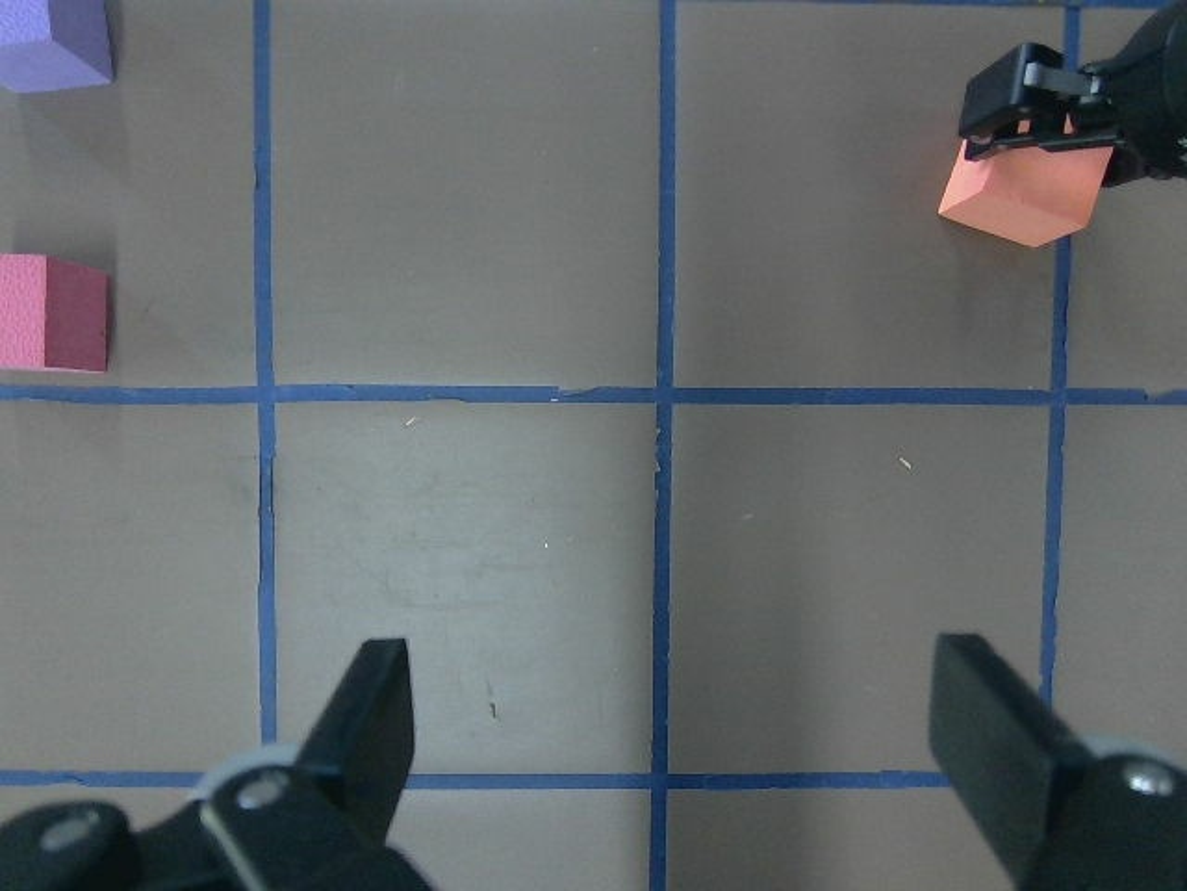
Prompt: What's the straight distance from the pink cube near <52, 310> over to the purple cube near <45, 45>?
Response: ~14.0 cm

